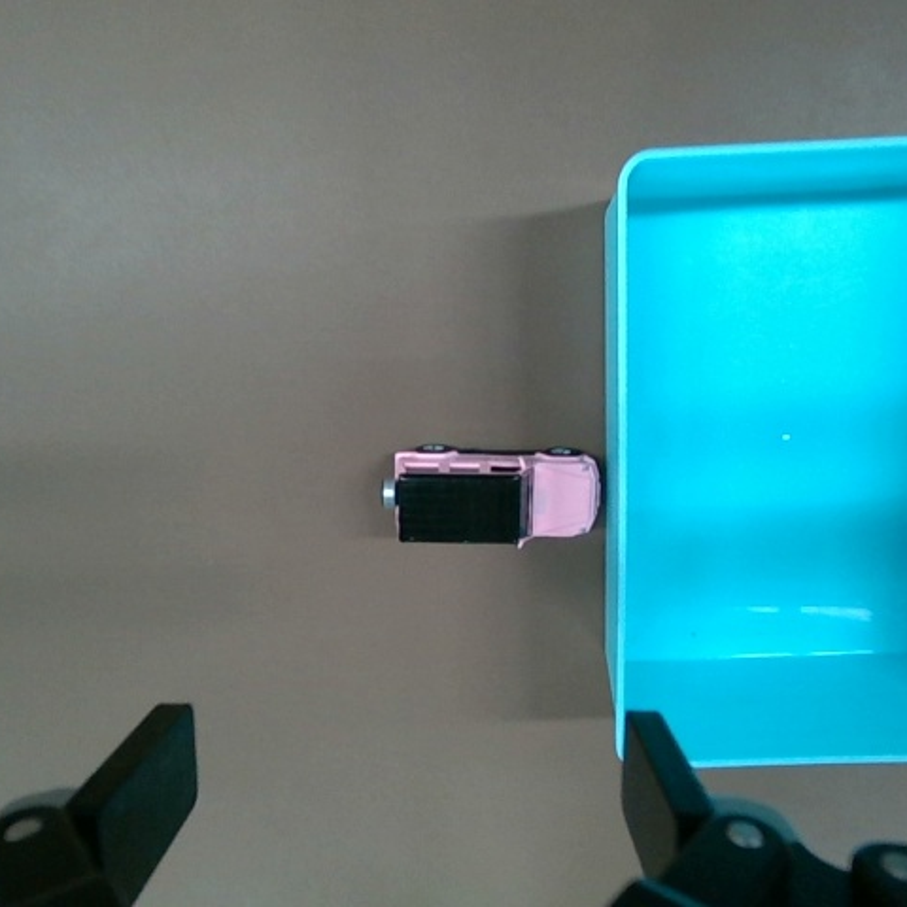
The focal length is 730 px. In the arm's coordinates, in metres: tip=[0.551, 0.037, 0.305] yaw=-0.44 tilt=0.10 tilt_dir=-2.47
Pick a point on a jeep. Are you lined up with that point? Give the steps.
Jeep: at (488, 499)
Spot straight below the gripper: (461, 462)
Offset right in the picture: about 0.016 m
Offset up in the picture: about -0.019 m
Picture right, in the arm's axes = (cos(yaw), sin(yaw)) = (cos(-0.44), sin(-0.44)) = (0.905, -0.426)
Picture up, in the arm's axes = (-sin(yaw), cos(yaw)) = (0.426, 0.905)
Move = offset right * picture right + offset up * picture up = 0.016 * (0.905, -0.426) + (-0.019) * (0.426, 0.905) = (0.006, -0.024) m
New position = tip + move = (0.551, 0.037) + (0.006, -0.024) = (0.557, 0.013) m
Length of the move = sqrt(0.006^2 + (-0.024)^2) = 0.025 m
Lined up (within 0.02 m)? 0.025 >= 0.02, so no
